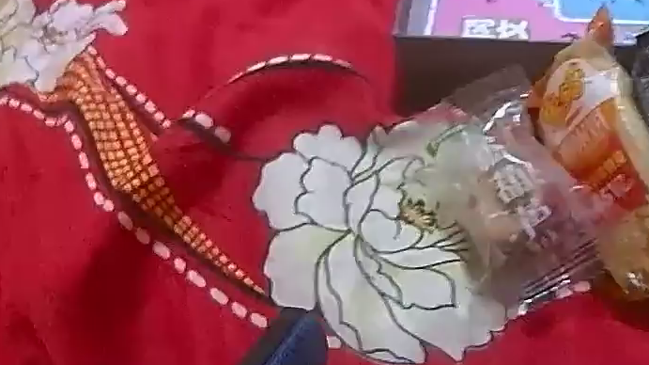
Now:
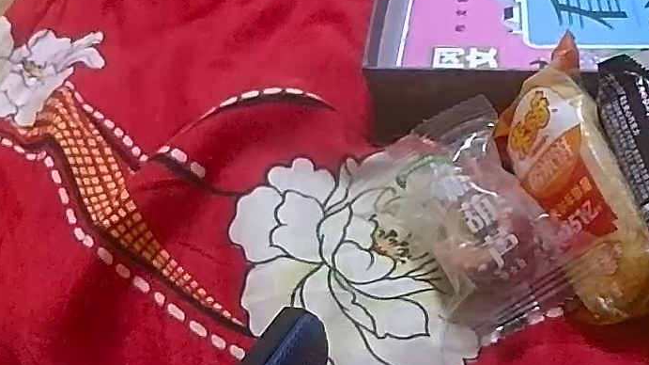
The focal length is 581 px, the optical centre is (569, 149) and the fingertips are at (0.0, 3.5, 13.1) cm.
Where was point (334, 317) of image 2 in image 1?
[359, 287]
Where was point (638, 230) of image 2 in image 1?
out of view
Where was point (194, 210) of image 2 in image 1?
[218, 175]
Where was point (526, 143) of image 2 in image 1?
[559, 115]
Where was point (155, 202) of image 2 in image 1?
[179, 167]
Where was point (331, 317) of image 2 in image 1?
[355, 288]
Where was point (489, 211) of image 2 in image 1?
[522, 181]
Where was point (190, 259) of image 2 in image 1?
[212, 225]
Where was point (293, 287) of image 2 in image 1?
[318, 255]
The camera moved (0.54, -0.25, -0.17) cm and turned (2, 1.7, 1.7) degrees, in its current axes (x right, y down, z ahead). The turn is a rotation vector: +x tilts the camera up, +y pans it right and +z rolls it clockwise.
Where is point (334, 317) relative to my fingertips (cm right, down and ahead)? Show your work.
In image 1: (359, 287)
Lens distortion: too large to triangulate
Depth ≈ 16.9 cm
Right of the camera ≈ -7.5 cm
Down from the camera ≈ 5.3 cm
From the fingertips = (right, down, depth) - fingertips = (-7.5, 5.3, 16.9) - (0.0, 3.5, 13.1) = (-7.5, 1.8, 3.8) cm
Is that point where the fingertips would close? no
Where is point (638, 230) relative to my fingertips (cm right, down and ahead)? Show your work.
In image 1: out of view, so can't triangulate
Depth ≈ 17.0 cm
Right of the camera = (x - centre x) · depth / focal length = (638 - 569) · 17.0 / 581 = 2.0 cm
Down from the camera = (y - centre y) · depth / focal length = (230 - 149) · 17.0 / 581 = 2.4 cm
From the fingertips = (right, down, depth) - fingertips = (2.0, 2.4, 17.0) - (0.0, 3.5, 13.1) = (2.0, -1.1, 3.9) cm
Is that point where the fingertips would close? no
